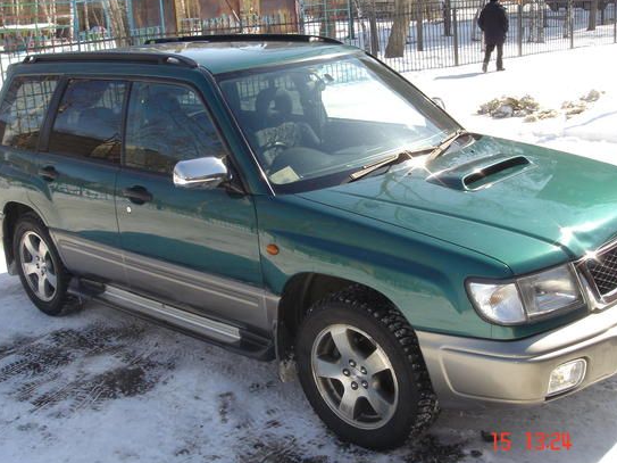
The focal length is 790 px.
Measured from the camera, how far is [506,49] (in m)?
24.7

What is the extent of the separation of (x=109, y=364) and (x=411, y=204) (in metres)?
2.30

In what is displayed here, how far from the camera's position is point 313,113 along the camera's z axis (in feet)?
14.1

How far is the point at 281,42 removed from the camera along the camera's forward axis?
5.05 metres

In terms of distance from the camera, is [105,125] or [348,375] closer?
[348,375]

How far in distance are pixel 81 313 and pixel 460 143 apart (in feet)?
9.83

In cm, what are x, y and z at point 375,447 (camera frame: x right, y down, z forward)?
(30, 97, 359)

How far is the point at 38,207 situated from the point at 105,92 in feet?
3.37

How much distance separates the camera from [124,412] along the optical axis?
13.8ft

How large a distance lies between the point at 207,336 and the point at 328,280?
2.72 ft

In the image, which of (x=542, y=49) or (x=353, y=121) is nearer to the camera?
(x=353, y=121)

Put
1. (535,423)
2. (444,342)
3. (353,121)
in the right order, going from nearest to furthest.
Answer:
(444,342)
(535,423)
(353,121)

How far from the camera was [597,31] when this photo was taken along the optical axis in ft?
92.6

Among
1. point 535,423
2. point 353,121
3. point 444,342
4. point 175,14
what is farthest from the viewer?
point 175,14

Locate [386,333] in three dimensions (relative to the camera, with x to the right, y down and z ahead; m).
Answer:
(0.33, 0.43, 3.34)

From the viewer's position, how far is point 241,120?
13.3 ft

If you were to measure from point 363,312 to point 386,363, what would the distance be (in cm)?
25

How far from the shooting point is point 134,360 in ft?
15.9

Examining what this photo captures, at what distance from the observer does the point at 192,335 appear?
4.32 m

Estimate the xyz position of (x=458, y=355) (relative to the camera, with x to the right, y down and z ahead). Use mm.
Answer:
(595, 491, 3151)

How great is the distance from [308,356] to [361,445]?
0.47 m

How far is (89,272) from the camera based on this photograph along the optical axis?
509 centimetres

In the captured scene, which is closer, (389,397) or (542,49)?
(389,397)
